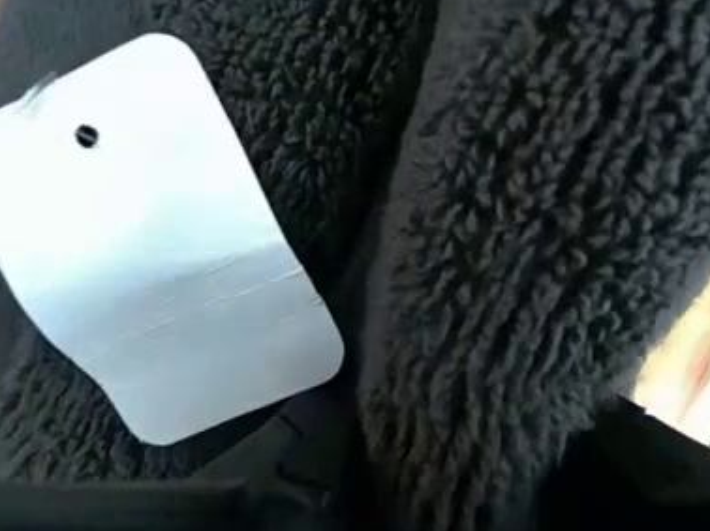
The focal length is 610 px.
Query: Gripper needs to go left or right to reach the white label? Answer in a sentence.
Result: To grasp the white label, the jaws have to slide left.
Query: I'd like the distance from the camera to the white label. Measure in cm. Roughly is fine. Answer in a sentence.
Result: Along the camera's viewing axis, the white label is 9 centimetres out.
